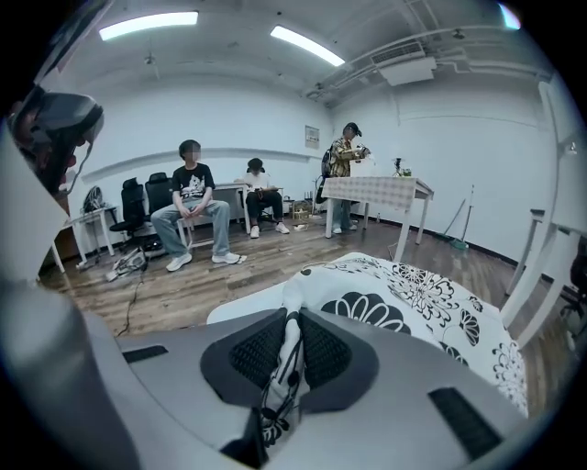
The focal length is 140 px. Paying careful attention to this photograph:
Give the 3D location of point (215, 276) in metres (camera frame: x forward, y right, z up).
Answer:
(0.999, -0.629, -0.307)

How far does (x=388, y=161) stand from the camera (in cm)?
225.0

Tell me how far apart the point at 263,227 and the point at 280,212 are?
0.506 metres

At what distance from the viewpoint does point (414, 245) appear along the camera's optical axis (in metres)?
1.505

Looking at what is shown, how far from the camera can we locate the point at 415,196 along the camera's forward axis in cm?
135.3

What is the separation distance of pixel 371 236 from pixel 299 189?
2.111 meters

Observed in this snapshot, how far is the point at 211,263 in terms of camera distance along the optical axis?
1193 mm

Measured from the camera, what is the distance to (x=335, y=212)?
197.6 cm

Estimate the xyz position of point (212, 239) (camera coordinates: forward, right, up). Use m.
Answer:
(1.855, -1.193, -0.009)

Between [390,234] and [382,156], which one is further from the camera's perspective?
[382,156]

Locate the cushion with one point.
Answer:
[422, 294]

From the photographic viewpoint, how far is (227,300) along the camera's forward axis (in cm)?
76.6

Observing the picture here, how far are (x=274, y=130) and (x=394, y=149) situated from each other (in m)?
2.483

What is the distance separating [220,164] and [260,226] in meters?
1.429

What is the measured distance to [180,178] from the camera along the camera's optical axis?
1.138 m

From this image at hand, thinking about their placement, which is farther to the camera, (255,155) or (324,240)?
(255,155)

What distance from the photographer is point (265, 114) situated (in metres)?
2.250

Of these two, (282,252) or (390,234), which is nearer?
(282,252)
